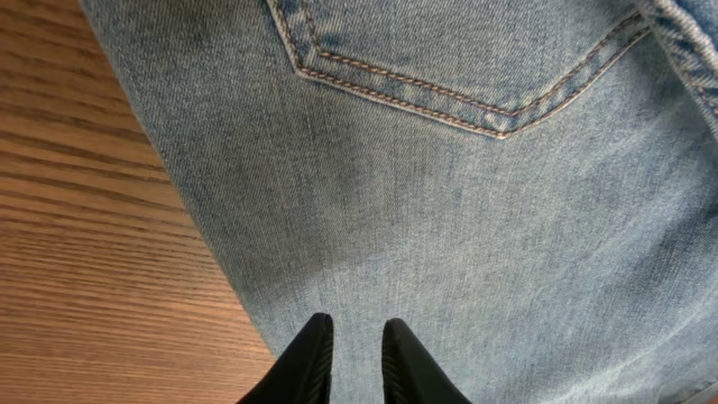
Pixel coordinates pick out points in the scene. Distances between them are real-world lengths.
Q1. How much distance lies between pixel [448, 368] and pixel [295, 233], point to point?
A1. 12.1 centimetres

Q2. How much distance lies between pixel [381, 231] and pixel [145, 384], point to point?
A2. 14.1 centimetres

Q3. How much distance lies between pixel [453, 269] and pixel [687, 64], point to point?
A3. 10.4 centimetres

